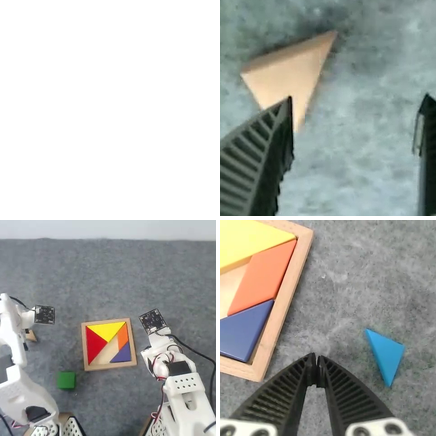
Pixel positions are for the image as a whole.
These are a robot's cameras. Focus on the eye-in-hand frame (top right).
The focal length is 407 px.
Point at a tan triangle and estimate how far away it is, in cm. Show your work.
Position in the image: (289, 71)
Opposite edges: (255, 58), (318, 82)
Size in pixels = √((318 - 255)² + (82 - 58)²) = 67 px
Real size ≈ 2.4 cm
Depth = focal length · real size / size in pixels = 407 · 2.4 / 67 = 14.6 cm
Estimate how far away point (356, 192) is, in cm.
17.2
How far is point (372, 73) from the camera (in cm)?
15.0
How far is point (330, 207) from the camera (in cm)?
17.6
